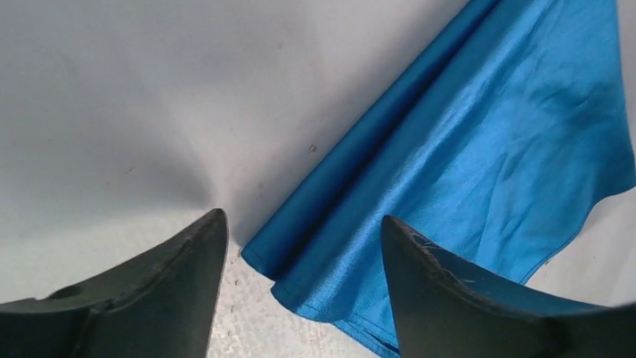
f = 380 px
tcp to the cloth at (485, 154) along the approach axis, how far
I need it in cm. I'd say 7 cm.
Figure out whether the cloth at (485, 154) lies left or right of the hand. I'm going with right.
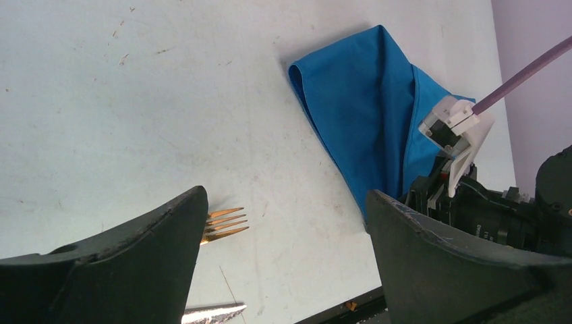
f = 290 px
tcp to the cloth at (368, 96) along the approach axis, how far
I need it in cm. I'd say 23 cm.
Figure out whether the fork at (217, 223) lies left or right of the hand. I'm going with left.
